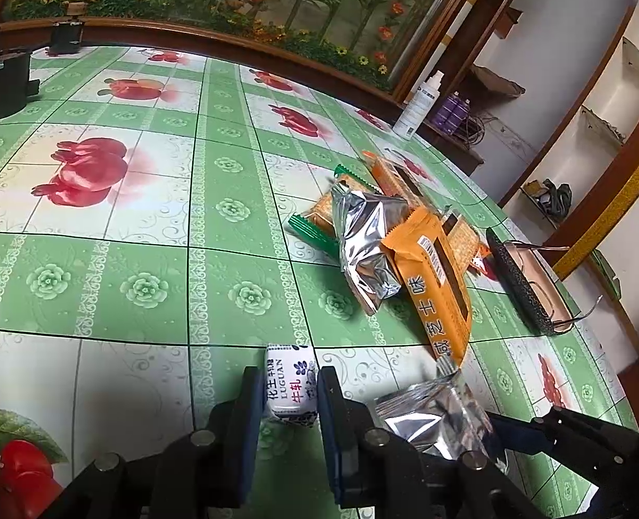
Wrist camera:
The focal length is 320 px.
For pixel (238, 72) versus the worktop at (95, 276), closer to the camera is the worktop at (95, 276).
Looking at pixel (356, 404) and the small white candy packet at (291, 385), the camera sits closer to pixel (356, 404).
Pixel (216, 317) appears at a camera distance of 14.1 centimeters.
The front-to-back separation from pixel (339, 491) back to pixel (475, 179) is 159.6 centimeters.
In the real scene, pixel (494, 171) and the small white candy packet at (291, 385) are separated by 183.1 centimeters, point to point.
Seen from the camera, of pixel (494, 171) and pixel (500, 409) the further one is pixel (494, 171).
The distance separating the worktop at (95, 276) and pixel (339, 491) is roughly 13.5 centimeters.
